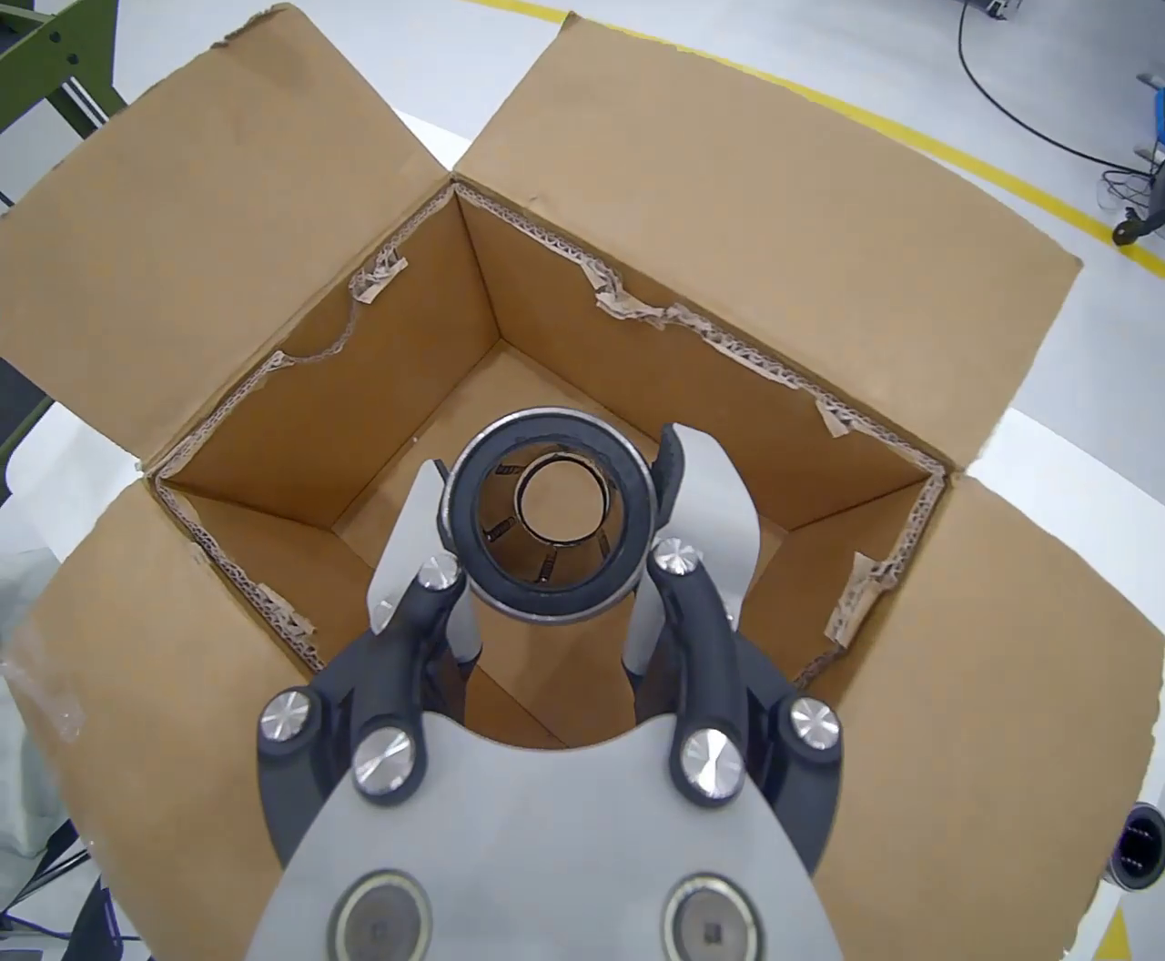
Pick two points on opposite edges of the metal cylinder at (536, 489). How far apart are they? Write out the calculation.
Physical span ≈ 4.8 cm
Edges: (495, 422), (609, 606)
Span in pixels = √((609 − 495)² + (606 − 422)²) = 216 px
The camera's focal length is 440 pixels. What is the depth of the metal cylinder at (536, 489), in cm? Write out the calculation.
Depth = focal length × physical span / span in pixels = 440 × 4.8 / 216 = 9.8 cm
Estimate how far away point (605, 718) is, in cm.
29.4
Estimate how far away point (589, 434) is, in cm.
10.0
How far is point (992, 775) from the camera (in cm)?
14.0
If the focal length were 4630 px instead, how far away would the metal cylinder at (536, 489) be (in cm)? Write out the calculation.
Depth = focal length × physical span / span in pixels = 4630 × 4.8 / 216 = 102.9 cm
